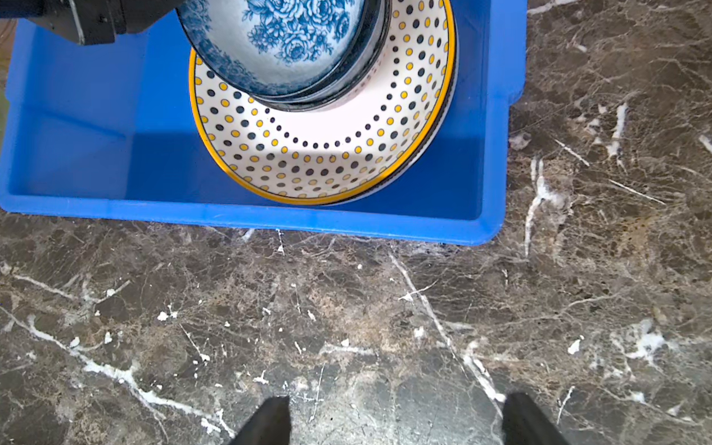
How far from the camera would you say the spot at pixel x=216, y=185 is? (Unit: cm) 36.1 cm
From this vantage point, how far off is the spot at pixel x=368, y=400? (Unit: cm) 30.8 cm
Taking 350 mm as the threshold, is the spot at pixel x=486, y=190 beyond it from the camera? no
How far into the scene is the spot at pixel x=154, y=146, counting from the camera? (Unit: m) 0.385 m
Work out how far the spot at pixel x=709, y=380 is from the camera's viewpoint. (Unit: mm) 232 mm
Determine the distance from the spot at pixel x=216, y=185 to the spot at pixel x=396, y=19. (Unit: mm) 210 mm
